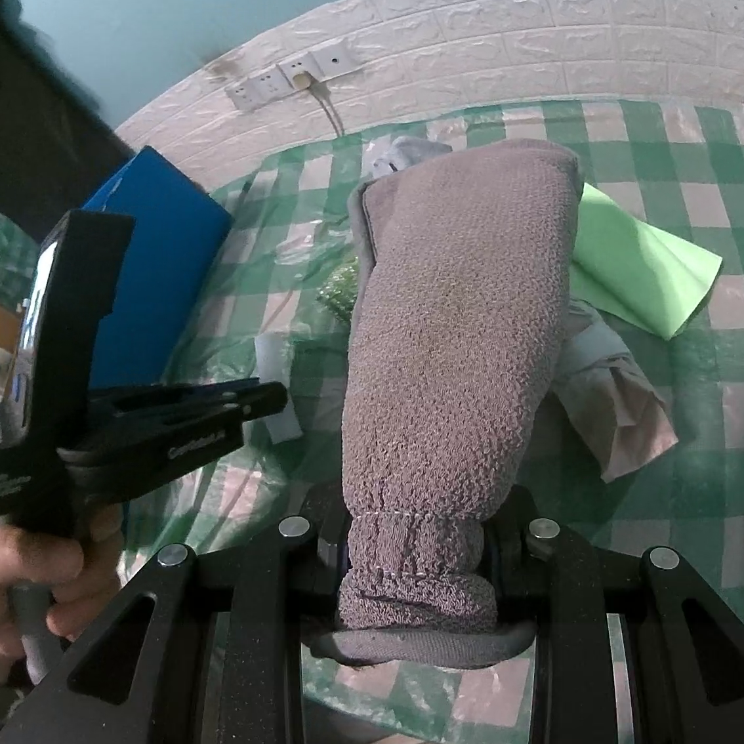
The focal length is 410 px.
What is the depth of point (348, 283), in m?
0.259
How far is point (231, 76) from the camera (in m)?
0.685
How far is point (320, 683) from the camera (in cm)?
15.0
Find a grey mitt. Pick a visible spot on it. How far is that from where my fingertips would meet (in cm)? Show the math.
Where the fingertips would meet: at (422, 462), depth ≈ 12.9 cm
Grey mitt: at (455, 344), depth ≈ 10.2 cm
Ahead = object depth - fingertip depth = 10.2 - 12.9 = -2.7 cm
Right of the fingertips ≈ 0.8 cm
Down from the fingertips ≈ -3.8 cm
Total distance = √(ahead² + right² + down²) = √((-2.7)² + 0.8² + (-3.8)²) = 4.7 cm
